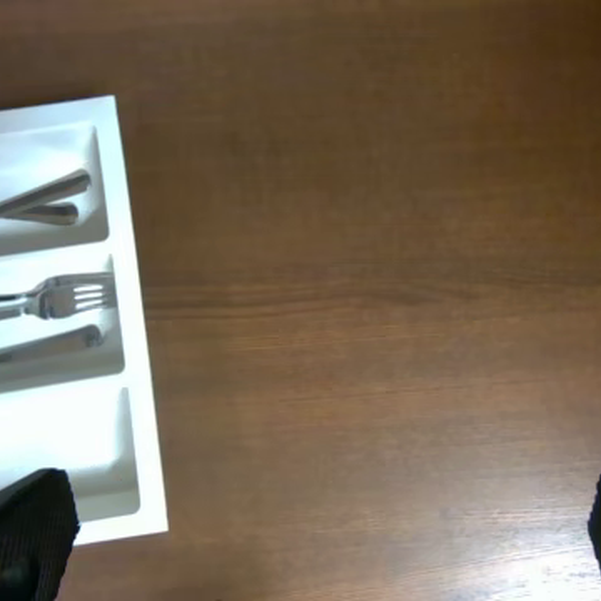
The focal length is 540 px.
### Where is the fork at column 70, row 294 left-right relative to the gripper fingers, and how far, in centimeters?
Just about 21.4 cm left.

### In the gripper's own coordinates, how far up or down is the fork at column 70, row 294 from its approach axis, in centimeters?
You'd move 11.1 cm down.

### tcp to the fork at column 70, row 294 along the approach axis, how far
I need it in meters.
Around 0.333 m to go.

